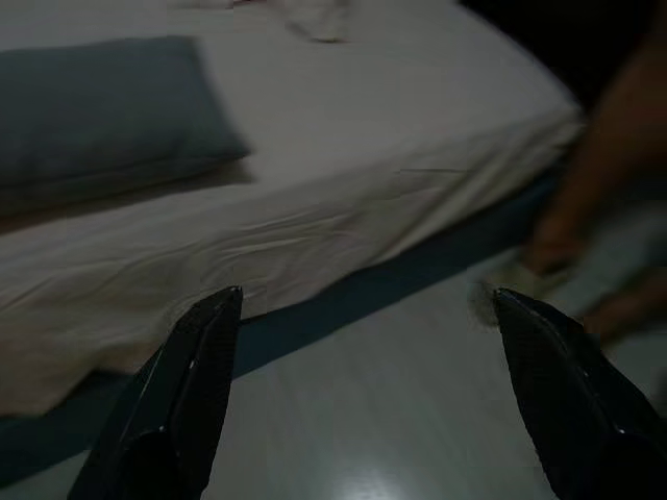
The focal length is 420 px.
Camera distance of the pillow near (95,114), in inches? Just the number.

18.6

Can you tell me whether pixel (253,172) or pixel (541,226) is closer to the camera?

pixel (253,172)

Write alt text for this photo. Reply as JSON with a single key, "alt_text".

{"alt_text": "A dim, blurry view of a bed with a pale sheet and a grey-blue pillow, with a person's arm reaching down at the right and two dark gripper fingers in front."}

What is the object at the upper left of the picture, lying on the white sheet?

A pillow

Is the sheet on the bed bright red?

No, it's whitish.

